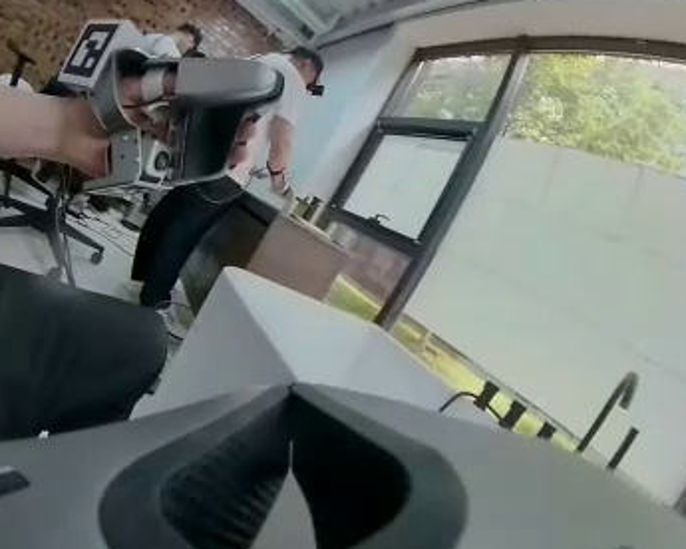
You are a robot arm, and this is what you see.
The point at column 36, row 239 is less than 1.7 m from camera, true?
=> Yes.
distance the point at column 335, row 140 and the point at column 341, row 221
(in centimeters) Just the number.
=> 61
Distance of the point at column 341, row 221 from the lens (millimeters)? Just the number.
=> 2163
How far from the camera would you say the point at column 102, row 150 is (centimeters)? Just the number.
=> 17
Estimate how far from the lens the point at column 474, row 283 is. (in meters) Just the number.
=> 1.49
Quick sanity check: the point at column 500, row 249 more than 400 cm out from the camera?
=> No.
